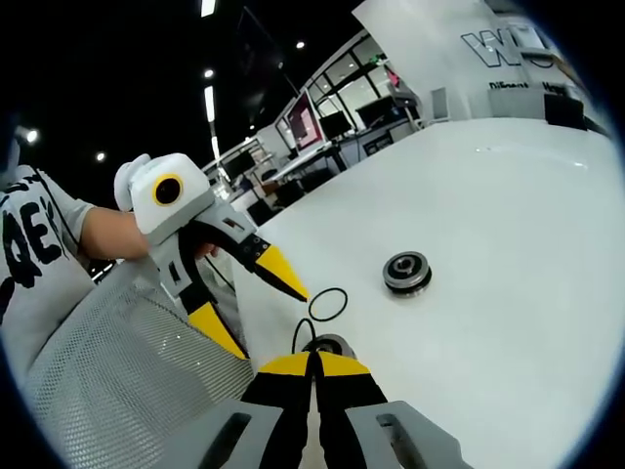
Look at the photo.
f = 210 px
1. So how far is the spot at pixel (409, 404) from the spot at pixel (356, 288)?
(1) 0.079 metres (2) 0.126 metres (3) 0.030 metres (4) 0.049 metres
(2)
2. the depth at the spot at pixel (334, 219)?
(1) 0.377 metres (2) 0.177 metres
(1)
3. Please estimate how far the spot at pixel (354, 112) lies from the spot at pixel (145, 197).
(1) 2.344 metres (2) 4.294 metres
(2)
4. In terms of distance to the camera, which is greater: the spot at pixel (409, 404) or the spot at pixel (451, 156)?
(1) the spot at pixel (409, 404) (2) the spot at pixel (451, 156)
(2)
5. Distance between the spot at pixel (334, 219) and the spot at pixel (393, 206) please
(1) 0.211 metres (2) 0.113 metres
(2)
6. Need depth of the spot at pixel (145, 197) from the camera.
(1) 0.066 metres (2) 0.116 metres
(2)
